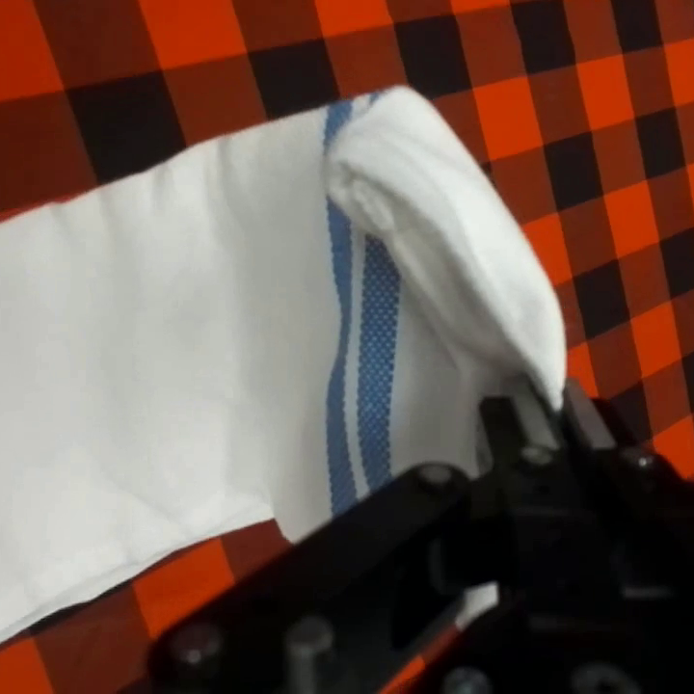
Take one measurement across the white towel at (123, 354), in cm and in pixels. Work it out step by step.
True size ≈ 14.9 cm
Endpoints: (69, 203), (191, 543)
Size in the image = √((191 - 69)² + (543 - 203)²) = 361 px
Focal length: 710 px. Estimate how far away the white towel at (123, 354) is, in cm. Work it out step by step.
Distance = focal length × true size / size in the image = 710 × 14.9 / 361 = 29.3 cm
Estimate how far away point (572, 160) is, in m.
0.42
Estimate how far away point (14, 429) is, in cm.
26.8
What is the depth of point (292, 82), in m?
0.33
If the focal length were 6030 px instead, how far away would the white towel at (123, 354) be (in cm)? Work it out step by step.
Distance = focal length × true size / size in the image = 6030 × 14.9 / 361 = 248.9 cm
